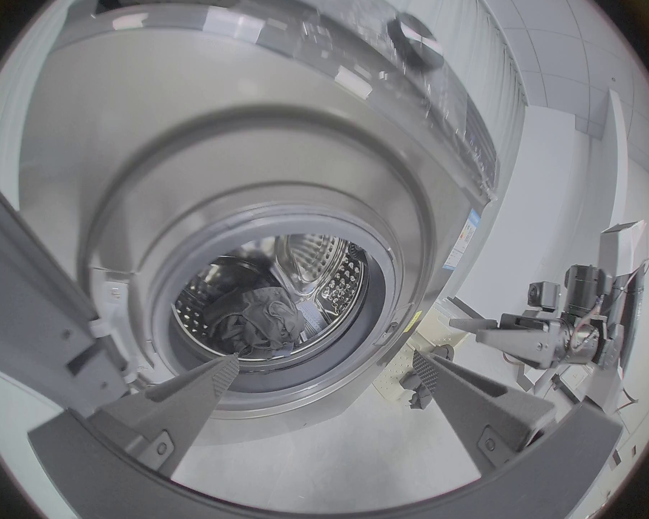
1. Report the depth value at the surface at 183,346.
about 19.7 centimeters
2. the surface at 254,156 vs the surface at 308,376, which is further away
the surface at 308,376
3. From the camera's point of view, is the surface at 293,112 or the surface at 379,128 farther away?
the surface at 379,128
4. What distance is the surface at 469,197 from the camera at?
about 22.9 centimeters
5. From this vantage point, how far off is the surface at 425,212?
about 20.8 centimeters
